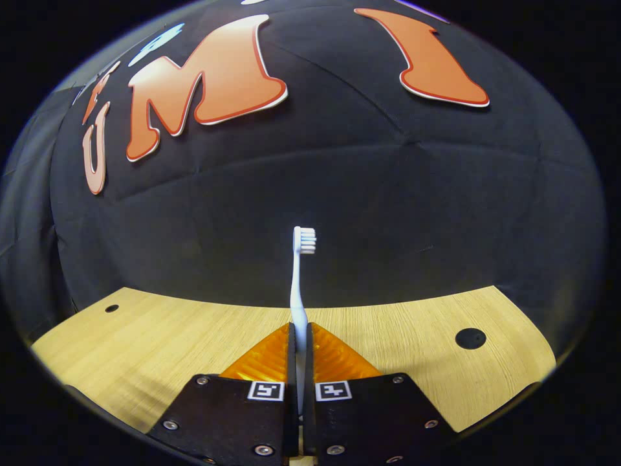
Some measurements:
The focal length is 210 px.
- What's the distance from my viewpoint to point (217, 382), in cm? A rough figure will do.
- ~6 centimetres
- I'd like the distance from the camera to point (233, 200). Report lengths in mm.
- ~301 millimetres
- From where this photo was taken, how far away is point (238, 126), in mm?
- ~249 millimetres
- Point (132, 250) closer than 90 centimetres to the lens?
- Yes
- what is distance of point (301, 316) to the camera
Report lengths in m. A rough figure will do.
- ~0.14 metres
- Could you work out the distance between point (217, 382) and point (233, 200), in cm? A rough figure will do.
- ~29 centimetres
